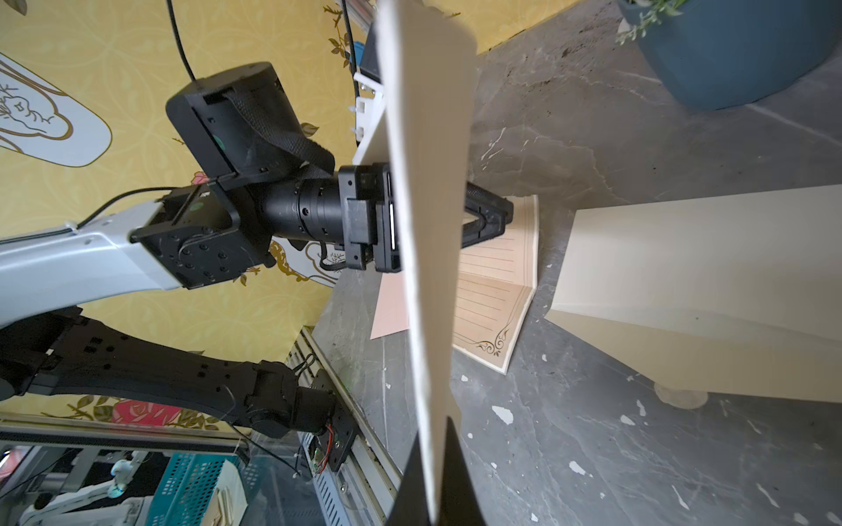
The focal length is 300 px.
How far ahead of your fingertips is the paper at (498, 265), counting only the way the gripper faces? Round it.
Answer:
Approximately 27 centimetres.
Left or right of the gripper: the paper at (498, 265)?
Answer:
Right.
